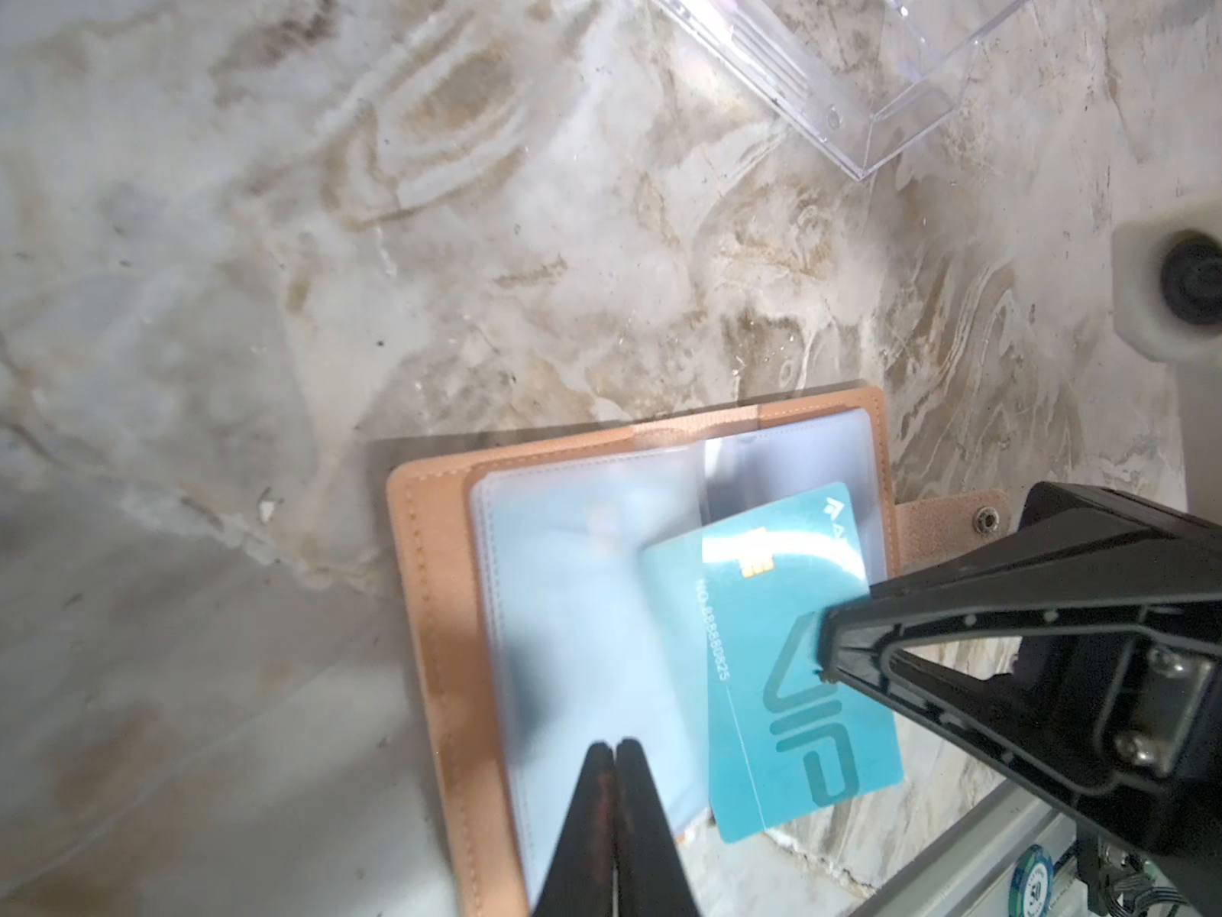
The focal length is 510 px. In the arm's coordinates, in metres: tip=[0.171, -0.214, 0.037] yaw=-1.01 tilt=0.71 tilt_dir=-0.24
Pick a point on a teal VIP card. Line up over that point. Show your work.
Teal VIP card: pixel (803, 743)
Where the gripper would land: (548, 725)
Offset right in the image ≈ 0.068 m
Offset up in the image ≈ -0.016 m
Image right, in the arm's axes = (cos(yaw), sin(yaw)) = (cos(-1.01), sin(-1.01)) = (0.532, -0.847)
Image up, in the arm's axes = (-sin(yaw), cos(yaw)) = (0.847, 0.532)
Move = offset right × image right + offset up × image up = 0.068 × (0.532, -0.847) + (-0.016) × (0.847, 0.532) = (0.023, -0.066) m
Target = tip + move = (0.171, -0.214) + (0.023, -0.066) = (0.194, -0.280) m
Distance to move = √(0.023² + (-0.066)²) = 0.070 m
Lined up before the move (within 0.02 m)? 0.070 ≥ 0.02, so no
